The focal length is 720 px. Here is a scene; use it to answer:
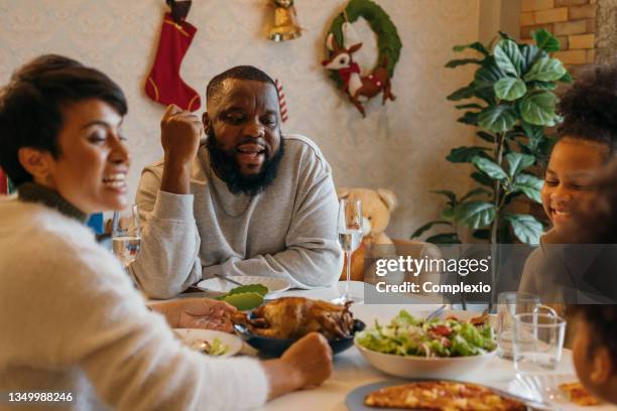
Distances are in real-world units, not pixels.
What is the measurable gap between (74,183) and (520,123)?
3261mm

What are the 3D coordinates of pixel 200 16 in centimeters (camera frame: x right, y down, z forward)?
(-55, -96, 365)

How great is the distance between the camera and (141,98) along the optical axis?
11.7ft

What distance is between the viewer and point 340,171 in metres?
4.20

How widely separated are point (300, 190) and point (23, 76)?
1245 millimetres

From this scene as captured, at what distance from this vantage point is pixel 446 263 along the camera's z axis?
372cm

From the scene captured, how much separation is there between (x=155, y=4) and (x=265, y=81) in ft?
5.11

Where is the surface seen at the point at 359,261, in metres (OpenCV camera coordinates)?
(0.25, 0.28, 3.54)

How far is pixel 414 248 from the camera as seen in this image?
4.02 m

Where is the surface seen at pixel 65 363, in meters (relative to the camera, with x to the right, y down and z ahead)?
(-0.33, 0.22, 0.98)

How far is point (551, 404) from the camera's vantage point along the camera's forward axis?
1.10 m

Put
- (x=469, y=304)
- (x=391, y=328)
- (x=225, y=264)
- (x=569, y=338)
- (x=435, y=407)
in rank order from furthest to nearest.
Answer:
(x=469, y=304) → (x=225, y=264) → (x=569, y=338) → (x=391, y=328) → (x=435, y=407)

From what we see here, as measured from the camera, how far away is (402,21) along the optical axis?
427 centimetres

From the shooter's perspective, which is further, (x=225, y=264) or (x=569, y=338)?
(x=225, y=264)

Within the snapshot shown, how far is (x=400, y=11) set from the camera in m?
4.25

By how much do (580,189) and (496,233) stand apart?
251 centimetres

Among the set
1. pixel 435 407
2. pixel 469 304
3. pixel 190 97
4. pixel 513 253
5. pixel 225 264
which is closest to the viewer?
pixel 435 407

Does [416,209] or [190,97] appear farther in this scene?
[416,209]

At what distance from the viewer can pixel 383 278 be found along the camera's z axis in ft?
10.9

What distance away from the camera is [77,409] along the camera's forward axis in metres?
1.06

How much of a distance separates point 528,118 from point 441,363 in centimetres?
278

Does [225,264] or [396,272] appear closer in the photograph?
[225,264]

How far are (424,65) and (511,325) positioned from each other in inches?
128
